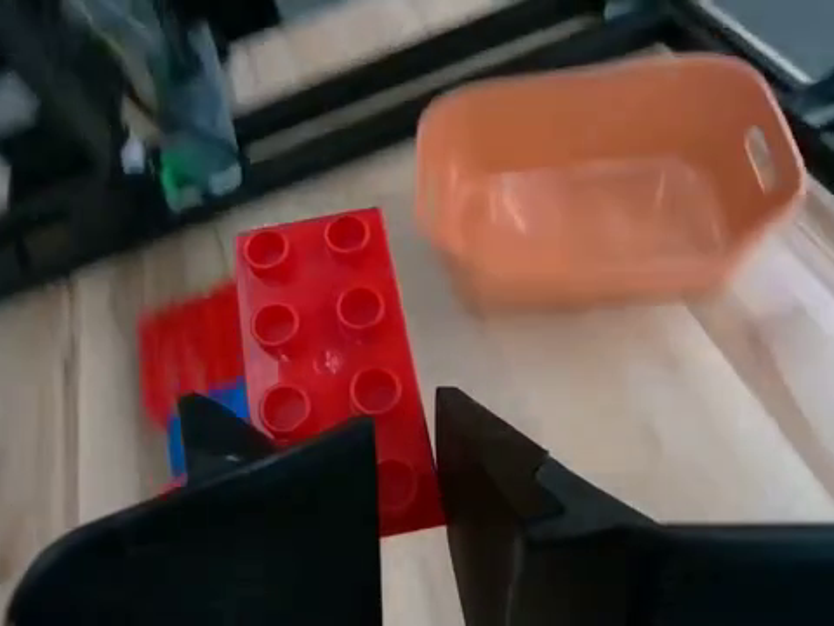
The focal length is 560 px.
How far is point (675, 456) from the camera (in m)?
0.233
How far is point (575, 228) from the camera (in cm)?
30.0
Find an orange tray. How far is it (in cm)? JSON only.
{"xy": [612, 173], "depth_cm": 31.2}
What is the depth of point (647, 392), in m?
0.249
